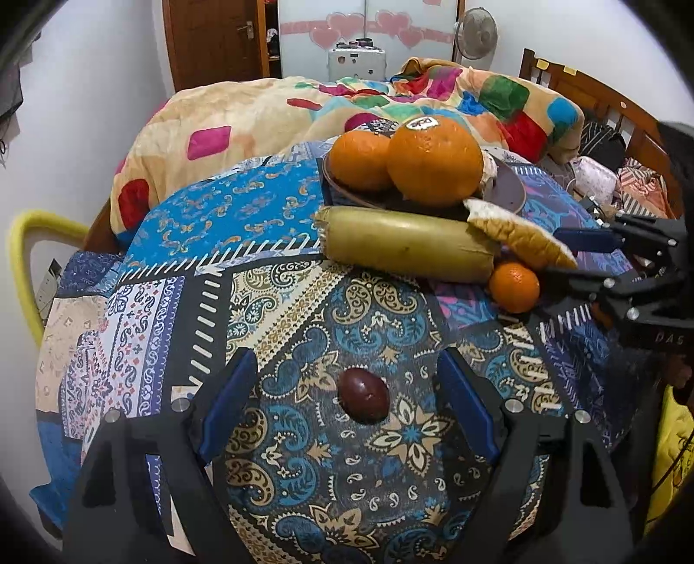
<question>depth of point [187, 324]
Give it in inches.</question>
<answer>5.6 inches.</answer>
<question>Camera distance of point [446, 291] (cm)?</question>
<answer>15.7 centimetres.</answer>
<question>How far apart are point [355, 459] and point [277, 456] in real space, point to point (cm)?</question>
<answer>3.5 centimetres.</answer>
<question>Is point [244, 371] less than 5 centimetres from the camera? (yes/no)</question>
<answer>No.</answer>
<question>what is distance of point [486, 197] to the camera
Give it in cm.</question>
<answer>21.3 centimetres.</answer>
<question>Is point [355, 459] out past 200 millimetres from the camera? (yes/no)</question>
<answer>No.</answer>
